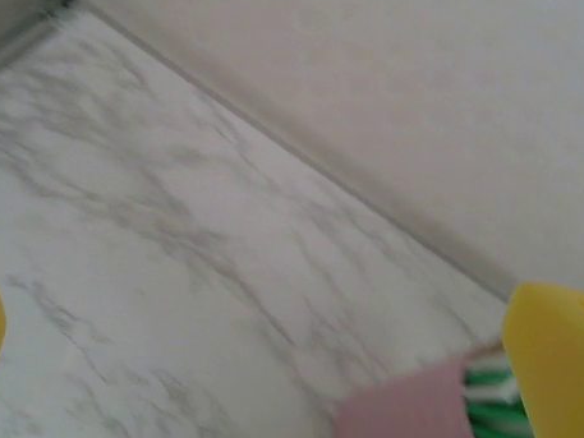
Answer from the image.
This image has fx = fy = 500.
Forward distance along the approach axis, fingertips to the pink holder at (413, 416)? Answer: 16.9 centimetres ahead.
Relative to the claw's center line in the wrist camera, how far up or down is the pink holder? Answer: 29.7 centimetres down in the wrist view.
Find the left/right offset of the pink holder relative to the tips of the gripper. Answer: Something like 12.5 centimetres to the right.
